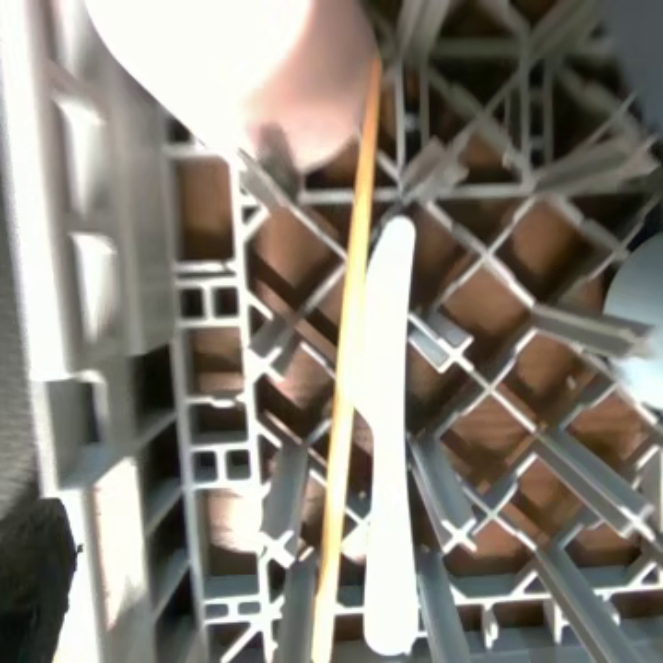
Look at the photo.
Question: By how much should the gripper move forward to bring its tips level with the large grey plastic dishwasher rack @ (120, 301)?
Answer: Around 0.104 m forward.

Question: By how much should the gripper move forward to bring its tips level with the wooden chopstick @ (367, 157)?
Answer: Around 0.141 m forward.

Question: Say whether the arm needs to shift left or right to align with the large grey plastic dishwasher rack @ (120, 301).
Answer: Should be left.

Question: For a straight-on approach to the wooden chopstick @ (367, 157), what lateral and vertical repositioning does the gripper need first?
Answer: You'd go 0.004 m to the left and 0.039 m up.

